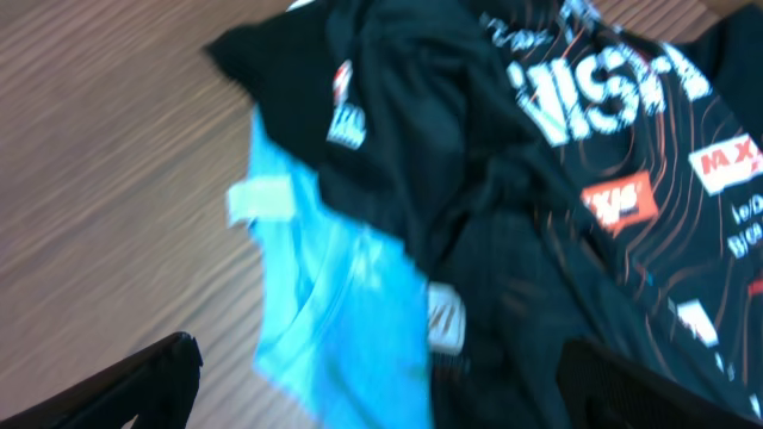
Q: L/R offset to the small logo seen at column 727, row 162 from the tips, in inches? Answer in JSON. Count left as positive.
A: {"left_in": -8.1}
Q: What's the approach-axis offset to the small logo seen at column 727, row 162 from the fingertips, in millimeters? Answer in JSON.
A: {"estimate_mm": 149}
